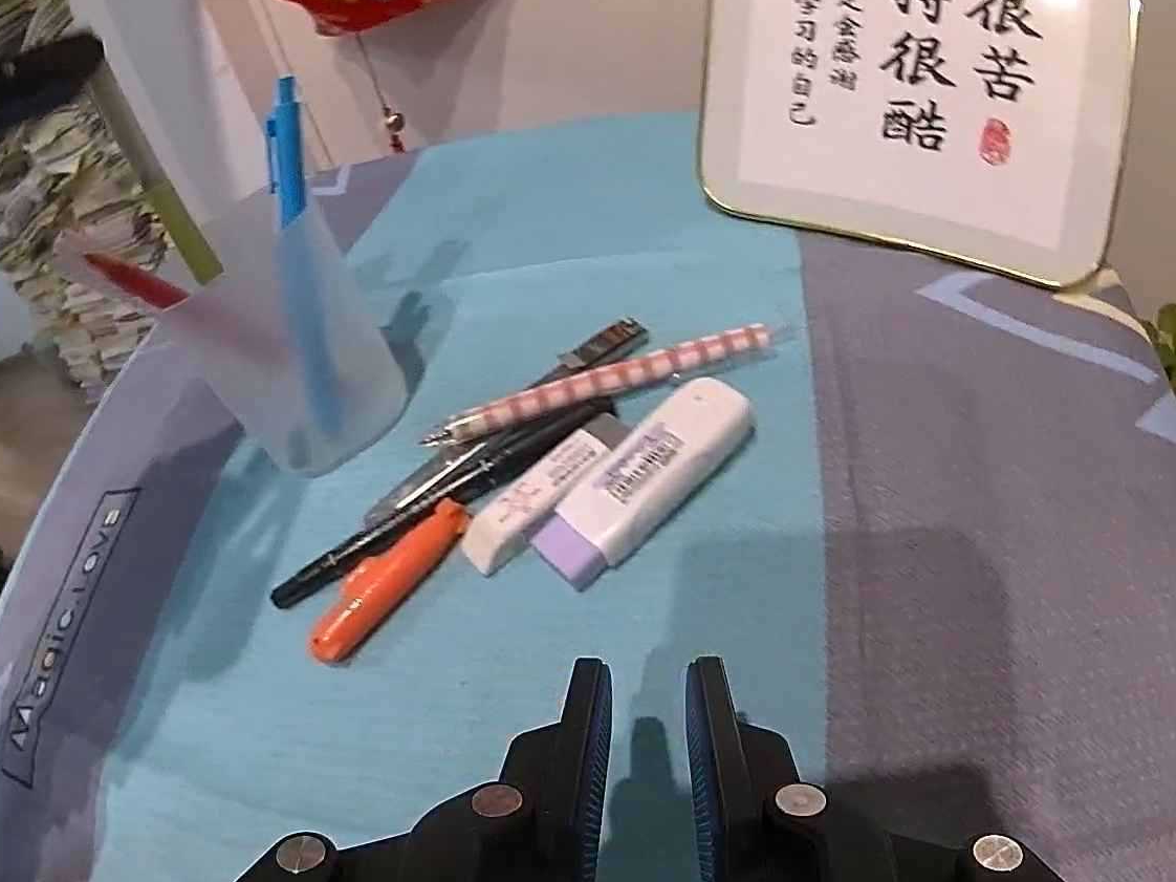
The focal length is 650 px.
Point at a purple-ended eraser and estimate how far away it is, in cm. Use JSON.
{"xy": [561, 543], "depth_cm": 18.6}
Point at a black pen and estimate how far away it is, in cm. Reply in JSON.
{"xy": [520, 453], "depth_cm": 21.2}
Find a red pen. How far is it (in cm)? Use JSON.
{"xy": [147, 287], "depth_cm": 15.6}
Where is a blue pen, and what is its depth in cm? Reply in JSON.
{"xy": [304, 312], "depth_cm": 18.8}
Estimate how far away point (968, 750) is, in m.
0.145
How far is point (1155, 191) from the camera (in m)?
0.474
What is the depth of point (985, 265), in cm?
24.1
